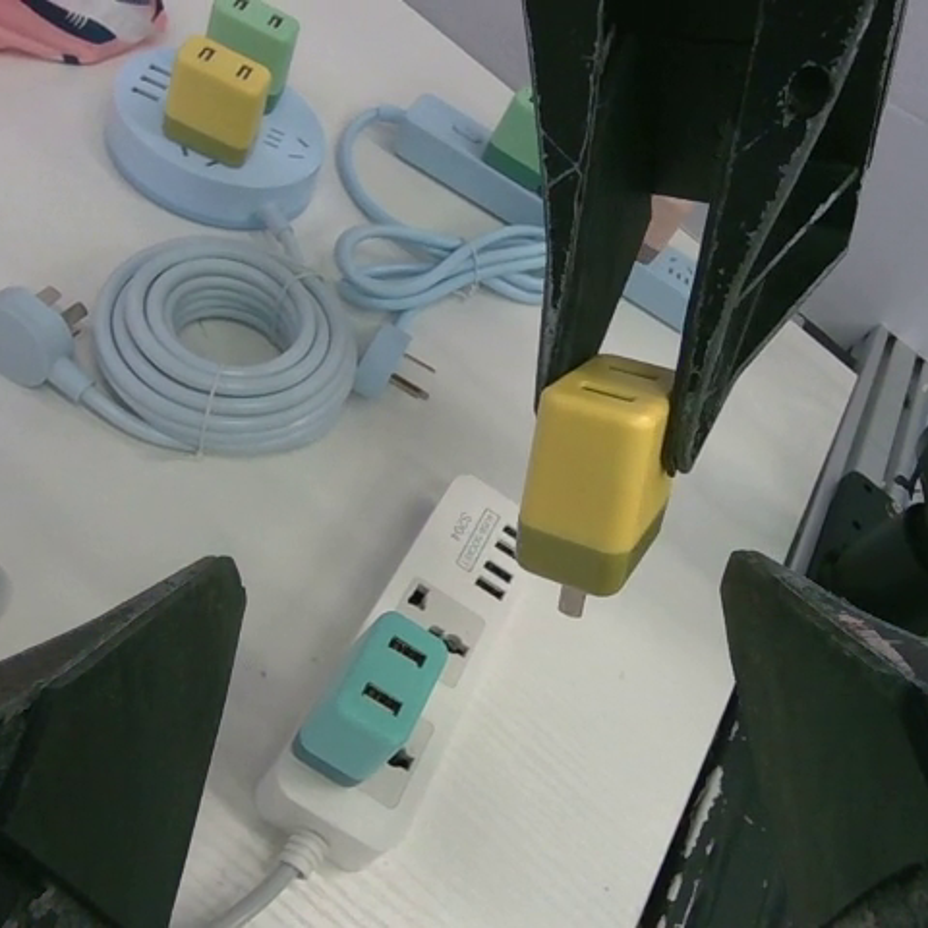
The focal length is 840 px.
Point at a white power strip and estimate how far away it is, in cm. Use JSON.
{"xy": [453, 588], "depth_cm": 33.3}
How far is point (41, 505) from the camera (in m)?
0.31
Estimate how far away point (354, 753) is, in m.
0.25
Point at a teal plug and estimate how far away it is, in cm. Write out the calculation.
Location: (356, 729)
Edges: (327, 775), (422, 629)
Apparent span = √((422 - 327)² + (775 - 629)²) = 174 px
True span ≈ 5.4 cm
Distance = focal length × true span / apparent span = 840 × 5.4 / 174 = 26.1 cm
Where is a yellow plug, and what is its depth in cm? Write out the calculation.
Location: (221, 82)
Edges: (195, 149), (235, 51)
Apparent span = √((235 - 195)² + (149 - 51)²) = 106 px
True span ≈ 4.9 cm
Distance = focal length × true span / apparent span = 840 × 4.9 / 106 = 38.8 cm
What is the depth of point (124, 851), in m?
0.10
